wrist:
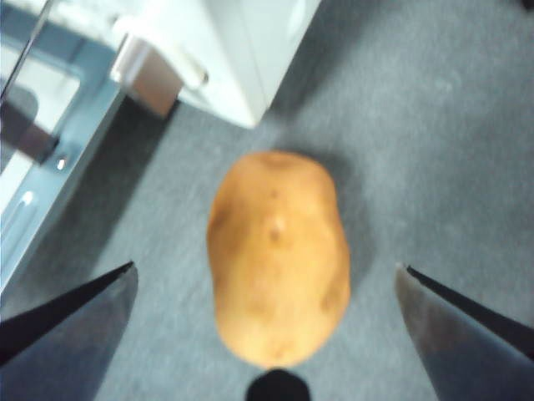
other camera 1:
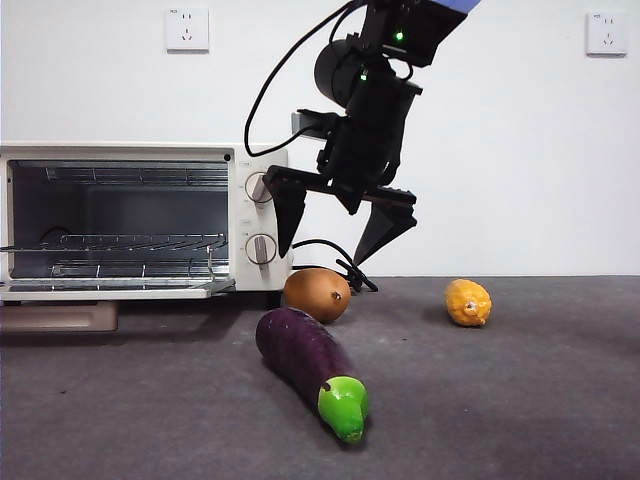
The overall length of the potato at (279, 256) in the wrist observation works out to 9.0 cm.
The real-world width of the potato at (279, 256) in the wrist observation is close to 5.8 cm.
